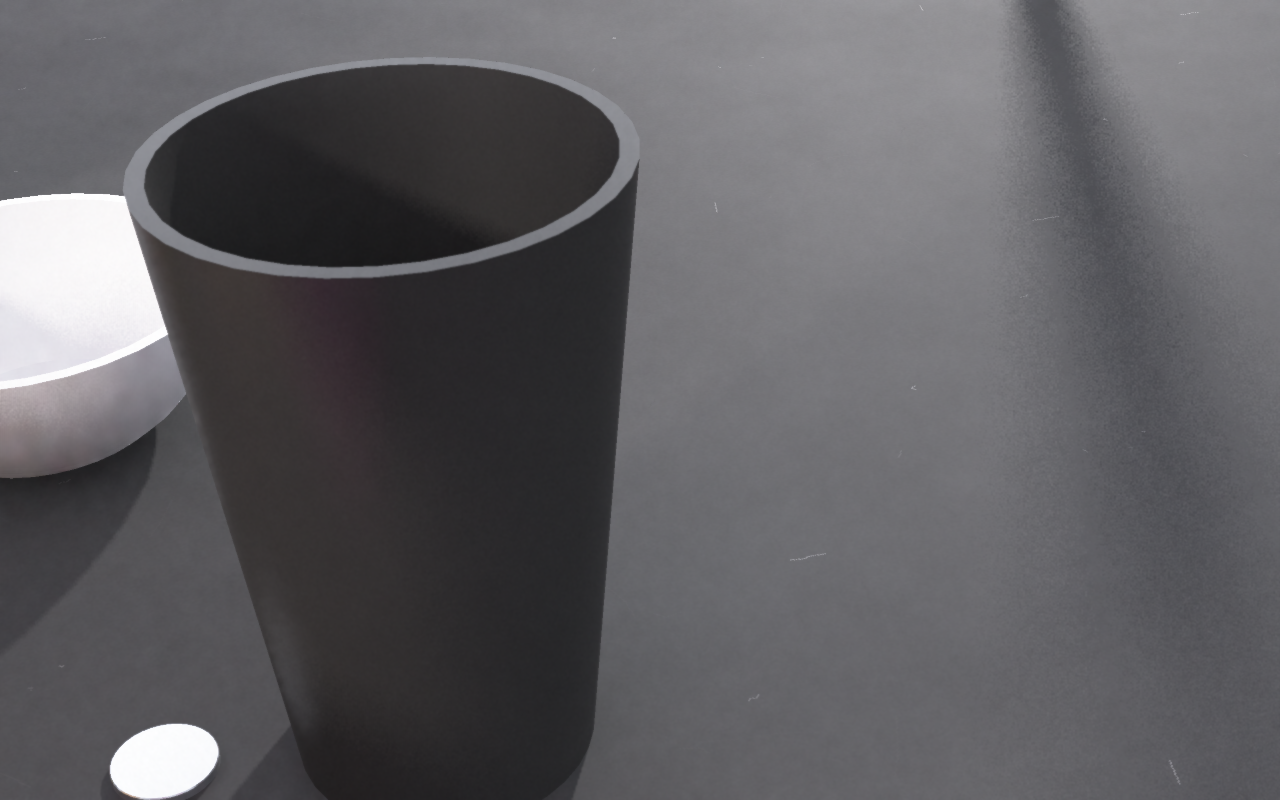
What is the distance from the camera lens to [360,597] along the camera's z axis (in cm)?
28.3

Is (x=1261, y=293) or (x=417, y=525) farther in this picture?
(x=1261, y=293)

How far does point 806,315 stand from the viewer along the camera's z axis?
1.509 ft

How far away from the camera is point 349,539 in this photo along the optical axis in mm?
275

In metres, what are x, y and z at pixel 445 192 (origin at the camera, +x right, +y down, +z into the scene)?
(-0.033, -0.035, 0.317)

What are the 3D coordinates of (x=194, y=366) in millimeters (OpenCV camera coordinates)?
(-65, -5, 270)

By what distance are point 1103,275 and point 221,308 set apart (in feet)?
0.919

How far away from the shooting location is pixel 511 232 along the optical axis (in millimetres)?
316

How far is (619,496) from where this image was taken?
0.397 metres

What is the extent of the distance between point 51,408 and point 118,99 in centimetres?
23.6

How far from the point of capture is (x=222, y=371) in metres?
0.264

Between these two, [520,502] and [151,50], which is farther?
[151,50]

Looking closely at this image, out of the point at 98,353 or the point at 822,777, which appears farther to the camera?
the point at 98,353

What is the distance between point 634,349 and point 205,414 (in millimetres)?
184

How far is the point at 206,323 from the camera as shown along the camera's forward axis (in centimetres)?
26.0

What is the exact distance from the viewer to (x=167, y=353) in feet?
1.275

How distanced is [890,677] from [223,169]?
15.1 centimetres

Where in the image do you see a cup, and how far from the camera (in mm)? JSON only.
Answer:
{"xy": [408, 400], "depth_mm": 259}
